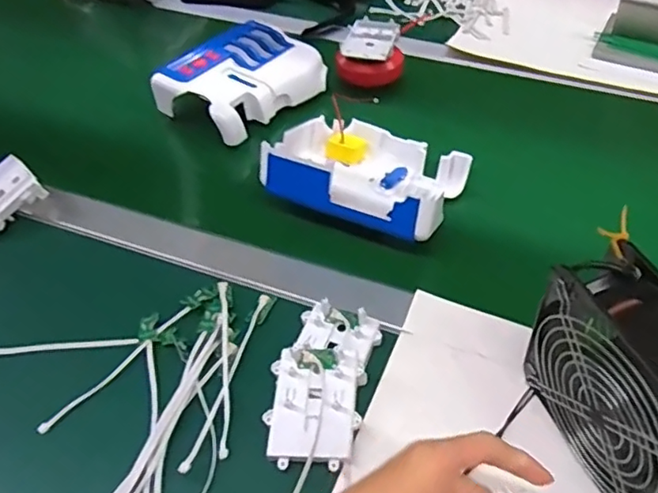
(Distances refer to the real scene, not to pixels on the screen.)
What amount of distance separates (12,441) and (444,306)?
13.51 inches

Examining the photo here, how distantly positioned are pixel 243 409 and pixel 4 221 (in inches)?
12.91

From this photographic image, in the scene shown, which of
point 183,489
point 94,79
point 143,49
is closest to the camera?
point 183,489

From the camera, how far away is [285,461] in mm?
431

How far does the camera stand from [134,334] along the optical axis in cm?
51.6

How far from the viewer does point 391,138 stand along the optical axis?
637 millimetres

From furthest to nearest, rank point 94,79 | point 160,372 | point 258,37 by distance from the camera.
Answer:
point 94,79
point 258,37
point 160,372

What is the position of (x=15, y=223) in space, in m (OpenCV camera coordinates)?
(-0.309, -0.024, 0.616)

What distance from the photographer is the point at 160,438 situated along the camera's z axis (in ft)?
1.466

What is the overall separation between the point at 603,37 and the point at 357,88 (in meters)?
0.365

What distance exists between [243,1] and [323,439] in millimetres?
737

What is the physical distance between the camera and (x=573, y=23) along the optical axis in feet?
2.764

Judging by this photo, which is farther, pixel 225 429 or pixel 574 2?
pixel 574 2

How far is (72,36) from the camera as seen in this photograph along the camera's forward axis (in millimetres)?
1087

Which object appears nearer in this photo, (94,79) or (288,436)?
(288,436)

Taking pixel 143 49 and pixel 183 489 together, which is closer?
pixel 183 489

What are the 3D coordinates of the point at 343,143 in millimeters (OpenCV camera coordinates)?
(17, -113, 633)

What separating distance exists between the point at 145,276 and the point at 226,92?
0.242 metres

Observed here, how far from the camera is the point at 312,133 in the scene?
0.642 meters

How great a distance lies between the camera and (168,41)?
1.021 meters

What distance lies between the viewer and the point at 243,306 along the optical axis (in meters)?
0.526

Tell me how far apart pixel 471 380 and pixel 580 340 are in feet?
0.424

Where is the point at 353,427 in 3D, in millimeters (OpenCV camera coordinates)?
(20, 133, 440)
